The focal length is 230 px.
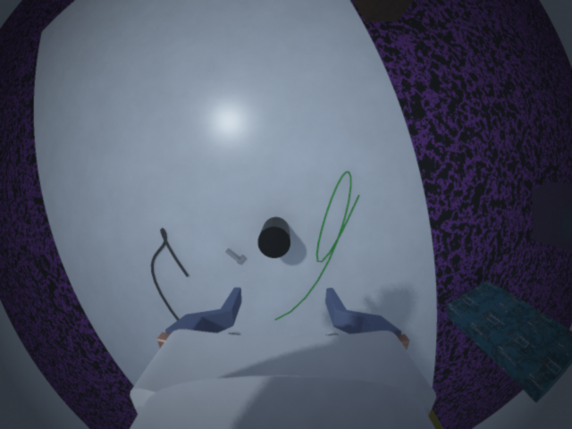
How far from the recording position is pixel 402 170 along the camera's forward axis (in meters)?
0.374

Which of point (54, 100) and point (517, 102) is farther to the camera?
point (517, 102)

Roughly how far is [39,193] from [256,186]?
2.174 metres

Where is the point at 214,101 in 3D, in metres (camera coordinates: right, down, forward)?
(-0.122, -0.191, 0.353)

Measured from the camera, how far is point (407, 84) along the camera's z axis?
111.9cm

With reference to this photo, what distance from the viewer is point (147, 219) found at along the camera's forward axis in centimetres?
38.3

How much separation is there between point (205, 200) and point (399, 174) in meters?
0.337

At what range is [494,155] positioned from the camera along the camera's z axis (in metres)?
1.181

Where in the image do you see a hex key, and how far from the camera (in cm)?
[236, 256], 38.6 cm

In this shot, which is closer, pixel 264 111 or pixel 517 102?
pixel 264 111

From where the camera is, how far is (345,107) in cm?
35.7

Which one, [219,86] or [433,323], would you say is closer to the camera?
[219,86]

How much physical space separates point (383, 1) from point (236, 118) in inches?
49.94

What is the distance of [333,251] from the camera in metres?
0.395

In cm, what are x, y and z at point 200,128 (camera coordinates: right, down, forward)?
(-14.4, -14.5, 36.0)

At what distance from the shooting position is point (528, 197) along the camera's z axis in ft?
4.037

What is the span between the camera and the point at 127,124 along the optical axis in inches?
13.95

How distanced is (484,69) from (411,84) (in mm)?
825

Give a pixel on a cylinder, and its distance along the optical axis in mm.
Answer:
[274,238], 307 mm
